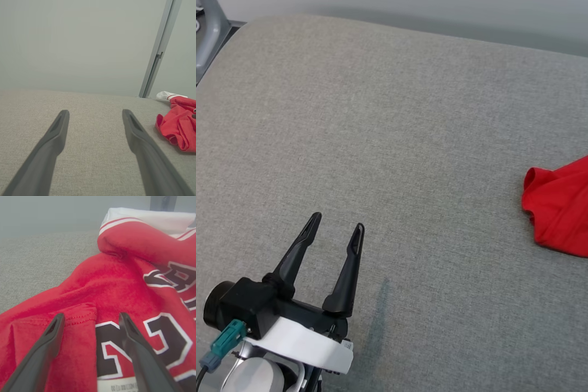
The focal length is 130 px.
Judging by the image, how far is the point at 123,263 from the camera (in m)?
0.140

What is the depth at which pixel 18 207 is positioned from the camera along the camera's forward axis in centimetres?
49.7

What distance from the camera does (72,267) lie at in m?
0.191

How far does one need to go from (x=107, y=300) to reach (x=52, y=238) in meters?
0.211

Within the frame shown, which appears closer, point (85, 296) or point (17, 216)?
point (85, 296)

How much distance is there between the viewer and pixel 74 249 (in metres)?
0.225

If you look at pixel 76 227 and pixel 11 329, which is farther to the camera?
pixel 76 227

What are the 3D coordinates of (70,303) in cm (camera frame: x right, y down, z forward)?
(-2.5, 0.9, 12.3)

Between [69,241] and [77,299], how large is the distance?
0.544 feet

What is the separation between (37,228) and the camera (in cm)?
55.9

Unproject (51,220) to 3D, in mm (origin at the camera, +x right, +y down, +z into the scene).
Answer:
(-179, -285, 514)

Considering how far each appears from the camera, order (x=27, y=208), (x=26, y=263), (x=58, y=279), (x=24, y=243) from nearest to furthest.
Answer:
(x=58, y=279) → (x=26, y=263) → (x=24, y=243) → (x=27, y=208)

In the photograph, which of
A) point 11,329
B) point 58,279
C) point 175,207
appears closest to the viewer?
point 11,329

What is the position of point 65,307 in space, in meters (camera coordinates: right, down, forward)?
(-0.029, 0.013, 0.122)

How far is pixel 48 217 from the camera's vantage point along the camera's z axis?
508mm

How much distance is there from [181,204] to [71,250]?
0.376 metres

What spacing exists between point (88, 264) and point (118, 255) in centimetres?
3.3

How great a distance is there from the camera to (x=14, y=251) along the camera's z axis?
25.2cm

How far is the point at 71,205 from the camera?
452mm

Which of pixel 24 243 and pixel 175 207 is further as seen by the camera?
pixel 175 207

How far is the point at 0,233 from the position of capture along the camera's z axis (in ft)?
2.040

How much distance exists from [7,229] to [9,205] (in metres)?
0.134

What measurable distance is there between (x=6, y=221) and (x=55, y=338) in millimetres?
699
